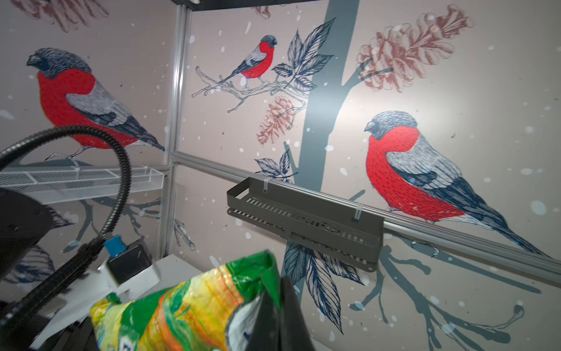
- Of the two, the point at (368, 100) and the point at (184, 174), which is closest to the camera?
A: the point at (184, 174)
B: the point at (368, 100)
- B
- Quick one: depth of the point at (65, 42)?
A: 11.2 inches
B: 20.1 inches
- B
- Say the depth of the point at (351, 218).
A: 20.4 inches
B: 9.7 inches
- A
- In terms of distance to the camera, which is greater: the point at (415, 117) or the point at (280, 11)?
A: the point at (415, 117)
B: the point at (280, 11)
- B
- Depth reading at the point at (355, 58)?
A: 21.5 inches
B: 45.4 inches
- A
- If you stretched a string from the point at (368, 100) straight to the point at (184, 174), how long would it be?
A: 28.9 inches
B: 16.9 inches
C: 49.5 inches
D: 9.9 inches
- A
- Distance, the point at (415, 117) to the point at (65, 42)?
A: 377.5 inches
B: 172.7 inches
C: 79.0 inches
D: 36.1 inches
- D
